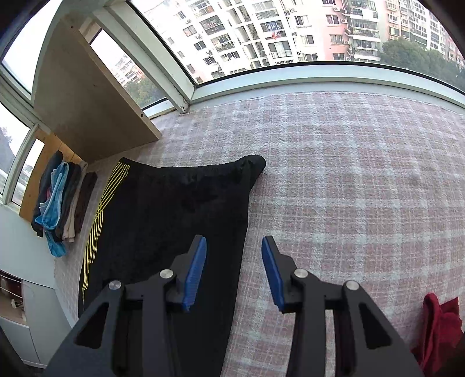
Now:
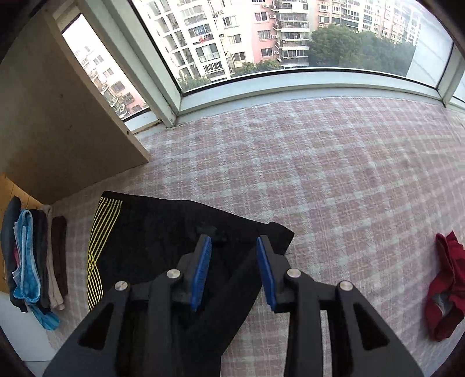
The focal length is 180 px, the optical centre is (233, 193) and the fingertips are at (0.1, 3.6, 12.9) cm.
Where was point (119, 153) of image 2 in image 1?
[137, 130]
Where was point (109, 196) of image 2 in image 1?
[123, 161]
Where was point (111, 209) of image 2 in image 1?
[122, 171]
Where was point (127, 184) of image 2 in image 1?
[140, 154]
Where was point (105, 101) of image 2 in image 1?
[124, 90]
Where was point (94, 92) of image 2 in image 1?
[115, 84]
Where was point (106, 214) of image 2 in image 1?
[118, 174]
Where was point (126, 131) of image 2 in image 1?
[140, 114]
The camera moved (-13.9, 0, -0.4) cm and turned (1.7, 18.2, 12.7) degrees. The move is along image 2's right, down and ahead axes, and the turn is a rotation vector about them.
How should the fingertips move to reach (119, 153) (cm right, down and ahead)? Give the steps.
In image 1: (137, 130)
Lens distortion: too large to triangulate
Depth by eye: about 26.5 cm
Right of the camera: about -20.1 cm
Down from the camera: about -7.0 cm
Offset = (right, down, depth) - fingertips = (-20.1, -7.0, 26.5) - (0.1, 3.6, 12.9) = (-20.2, -10.6, 13.6) cm
Between the fingers? no
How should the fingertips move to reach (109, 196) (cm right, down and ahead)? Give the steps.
In image 1: (123, 161)
Lens distortion: large, but it has little effect on this depth
With the camera's turn undone = (123, 161) rotated by (-1.7, -18.2, -12.7) degrees = (16, 198)
Disparity in x = 16 - 109 = -93 px
Pixels from centre = 16 - 233 = -217 px
Depth = (focal length * move right - pixels from centre * move ahead) / disparity = (180 * (-13.9) - (-217) * (-0.4)) / (-93) = (-2502 - 86.8) / (-93) = -2588.8 / (-93) = 27.8 cm
Right of the camera: about -23.3 cm
Down from the camera: about 0.6 cm
Offset = (right, down, depth) - fingertips = (-23.3, 0.6, 27.8) - (0.1, 3.6, 12.9) = (-23.4, -3.0, 14.9) cm
Between the fingers? no
